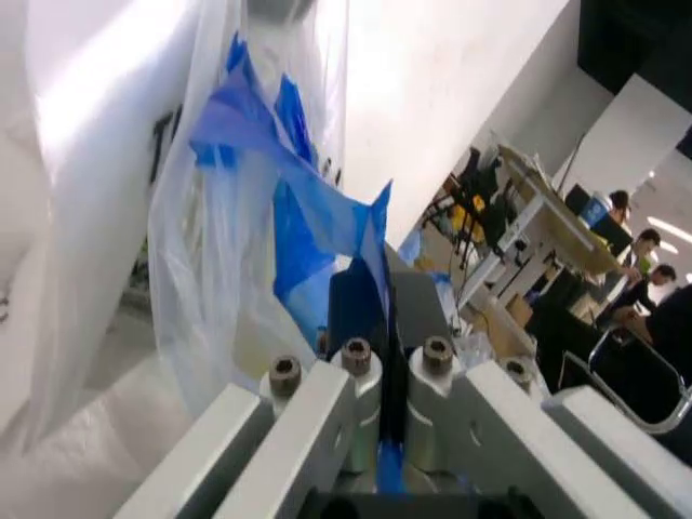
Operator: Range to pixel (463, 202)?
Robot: about 3324 millimetres
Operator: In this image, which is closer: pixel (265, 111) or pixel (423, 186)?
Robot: pixel (265, 111)
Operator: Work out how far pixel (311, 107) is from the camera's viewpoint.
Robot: about 286 millimetres
